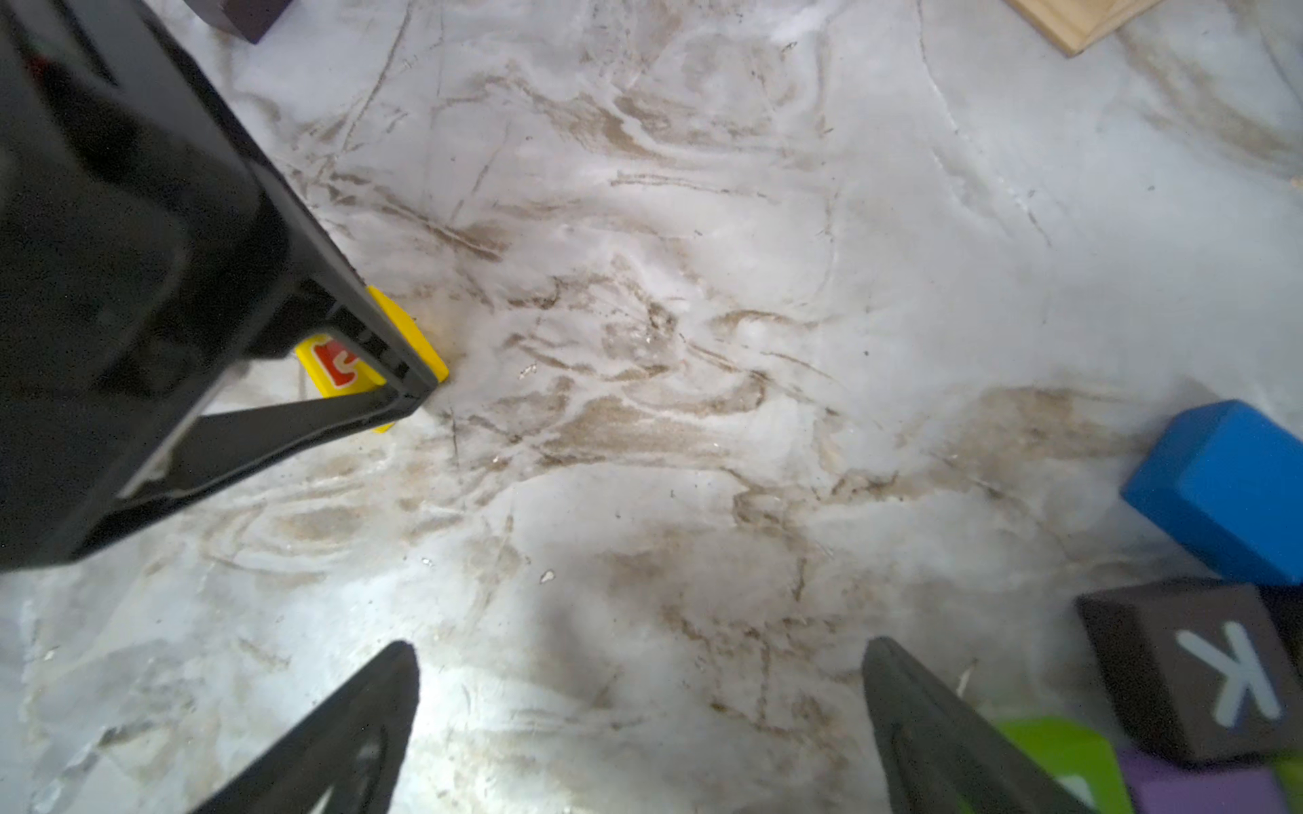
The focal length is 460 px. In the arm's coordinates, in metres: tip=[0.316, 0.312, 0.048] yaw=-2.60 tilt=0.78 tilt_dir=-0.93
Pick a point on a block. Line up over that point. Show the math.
Block: pixel (1174, 696)
Spot straight below the gripper: (655, 640)
Gap right in the image: about 0.116 m
Gap up in the image: about -0.007 m
Image right, in the arm's axes = (cos(yaw), sin(yaw)) = (cos(-2.60), sin(-2.60)) = (-0.857, -0.516)
Image up, in the arm's axes = (-sin(yaw), cos(yaw)) = (0.516, -0.857)
Move = gap right * image right + gap up * image up = 0.116 * (-0.857, -0.516) + (-0.007) * (0.516, -0.857) = (-0.103, -0.054) m
New position = tip + move = (0.316, 0.312) + (-0.103, -0.054) = (0.213, 0.258) m
Length of the move = sqrt((-0.103)^2 + (-0.054)^2) = 0.116 m
Lined up before moving (within 0.02 m)? 0.116 >= 0.02, so no
